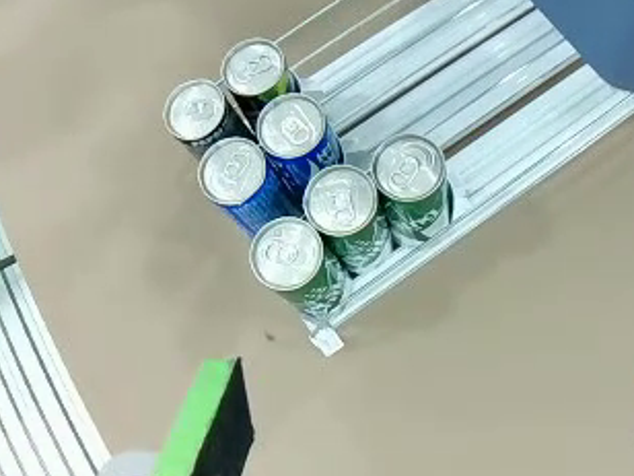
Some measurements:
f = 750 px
The surface at (305, 225) and the dispenser at (497, 85) differ in depth, and the closer of them is the surface at (305, 225).
From where the picture was taken, the surface at (392, 108) is about 67.3 centimeters away.
The image puts the surface at (116, 357) at a depth of 67.1 centimeters.
Relative to the camera, the surface at (313, 450) sits at a depth of 61.2 centimeters.
The surface at (42, 202) is more remote from the camera than the surface at (239, 200) by 20.1 centimeters.
The depth of the surface at (416, 188) is 50.6 centimeters.
